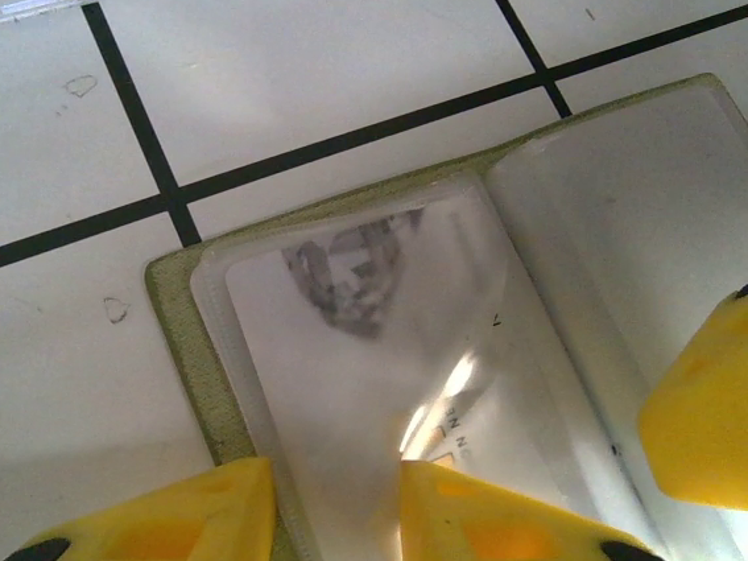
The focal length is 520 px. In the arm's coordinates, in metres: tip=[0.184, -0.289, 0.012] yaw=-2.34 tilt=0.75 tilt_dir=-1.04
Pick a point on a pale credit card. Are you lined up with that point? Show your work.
Pale credit card: pixel (352, 320)
Where the gripper would land, going straight down: (329, 486)
Error right in the image ~ 0.004 m
Error up in the image ~ 0.030 m
Image right, in the arm's axes = (cos(yaw), sin(yaw)) = (cos(-2.34), sin(-2.34)) = (-0.696, -0.718)
Image up, in the arm's axes = (-sin(yaw), cos(yaw)) = (0.718, -0.696)
Move = error right * image right + error up * image up = 0.004 * (-0.696, -0.718) + 0.030 * (0.718, -0.696) = (0.019, -0.024) m
Goal = tip + move = (0.184, -0.289) + (0.019, -0.024) = (0.203, -0.313) m
Distance to move = sqrt(0.019**2 + (-0.024)**2) = 0.031 m
Lined up (within 0.02 m)? 0.031 >= 0.02, so no
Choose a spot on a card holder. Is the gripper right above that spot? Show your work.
Card holder: pixel (187, 361)
Where the gripper would land, going straight down: (329, 486)
Error right in the image ~ -0.026 m
Error up in the image ~ 0.022 m
Image right, in the arm's axes = (cos(yaw), sin(yaw)) = (cos(-2.34), sin(-2.34)) = (-0.696, -0.718)
Image up, in the arm's axes = (-sin(yaw), cos(yaw)) = (0.718, -0.696)
Move = error right * image right + error up * image up = -0.026 * (-0.696, -0.718) + 0.022 * (0.718, -0.696) = (0.034, 0.003) m
Goal = tip + move = (0.184, -0.289) + (0.034, 0.003) = (0.218, -0.286) m
Distance to move = sqrt(0.034**2 + 0.003**2) = 0.034 m
Lined up (within 0.02 m)? 0.034 >= 0.02, so no
